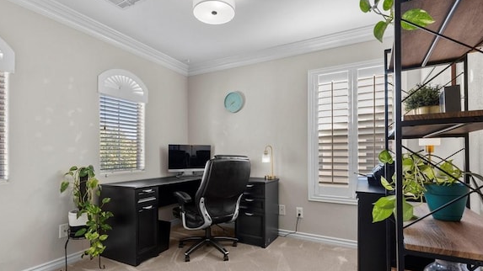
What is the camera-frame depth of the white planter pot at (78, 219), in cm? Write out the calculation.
Edge pixels: (68, 218), (88, 218)
Real size across the view ≈ 19.4 cm
Size in pixels = 88 - 68 = 20 px
Focal length ≈ 260 px
Depth = focal length × real size / size in pixels = 260 × 19.4 / 20 = 252.2 cm
